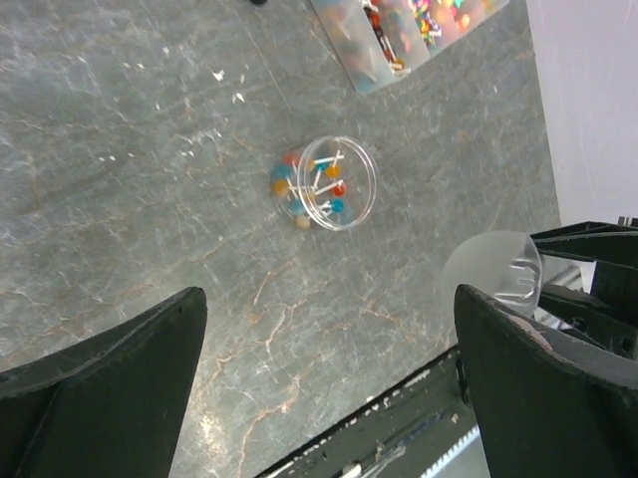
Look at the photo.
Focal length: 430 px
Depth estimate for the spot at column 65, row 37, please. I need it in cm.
Roughly 30.8cm
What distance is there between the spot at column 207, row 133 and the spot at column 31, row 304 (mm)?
Roughly 182mm
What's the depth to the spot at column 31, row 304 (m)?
Roughly 0.290m
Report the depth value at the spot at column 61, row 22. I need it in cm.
Roughly 30.7cm
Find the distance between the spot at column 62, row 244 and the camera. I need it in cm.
Roughly 30.2cm
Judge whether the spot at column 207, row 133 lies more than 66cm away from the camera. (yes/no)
No
